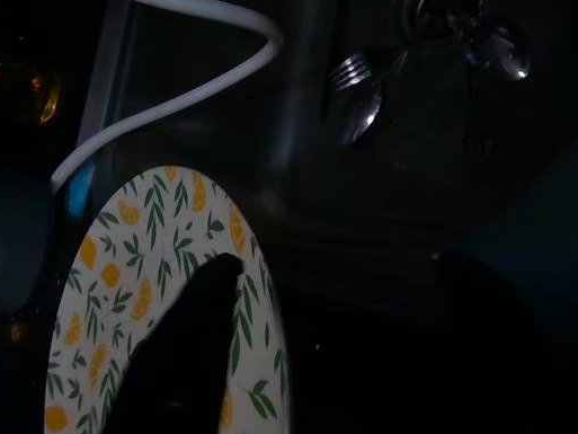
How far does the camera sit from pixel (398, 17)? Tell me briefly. Maybe 405 millimetres.
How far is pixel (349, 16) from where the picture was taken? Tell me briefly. 432 millimetres from the camera.
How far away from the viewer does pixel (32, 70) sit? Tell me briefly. About 379 millimetres from the camera.
